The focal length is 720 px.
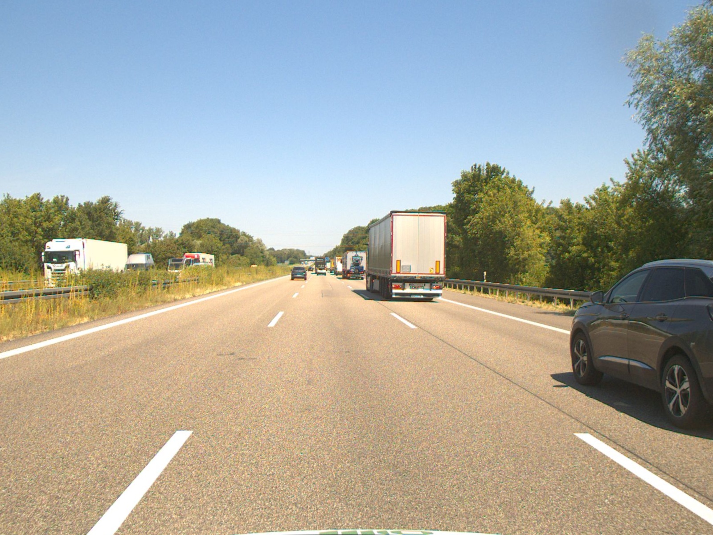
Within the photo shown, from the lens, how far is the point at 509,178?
59.2 metres

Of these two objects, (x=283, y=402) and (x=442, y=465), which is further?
(x=283, y=402)

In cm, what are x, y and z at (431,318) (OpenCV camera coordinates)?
(233, 150, 2252)

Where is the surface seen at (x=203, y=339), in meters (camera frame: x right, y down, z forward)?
(-3.15, 1.42, 14.71)

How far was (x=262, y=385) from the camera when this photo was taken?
9227 mm

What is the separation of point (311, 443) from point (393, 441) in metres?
0.72

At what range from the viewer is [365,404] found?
810 cm

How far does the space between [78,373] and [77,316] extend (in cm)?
1055

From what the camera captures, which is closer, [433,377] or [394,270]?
[433,377]

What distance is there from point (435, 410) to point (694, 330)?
270cm

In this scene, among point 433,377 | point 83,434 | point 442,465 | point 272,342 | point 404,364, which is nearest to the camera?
point 442,465

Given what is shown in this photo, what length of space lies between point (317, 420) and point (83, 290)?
1559 centimetres

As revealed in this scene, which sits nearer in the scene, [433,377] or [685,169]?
[433,377]

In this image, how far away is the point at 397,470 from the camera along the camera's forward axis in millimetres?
5426

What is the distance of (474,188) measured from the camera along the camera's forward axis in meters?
62.2

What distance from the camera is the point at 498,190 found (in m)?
57.8

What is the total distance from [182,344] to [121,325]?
4.45 m

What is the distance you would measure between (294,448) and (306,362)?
5519 mm

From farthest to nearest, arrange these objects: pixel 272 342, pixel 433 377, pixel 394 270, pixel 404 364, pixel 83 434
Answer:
1. pixel 394 270
2. pixel 272 342
3. pixel 404 364
4. pixel 433 377
5. pixel 83 434

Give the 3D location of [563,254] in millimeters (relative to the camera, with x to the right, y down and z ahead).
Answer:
(10295, -617, 36147)

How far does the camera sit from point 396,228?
31.9 metres

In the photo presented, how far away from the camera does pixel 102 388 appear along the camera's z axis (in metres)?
8.76

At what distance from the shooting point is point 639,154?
92.2 ft
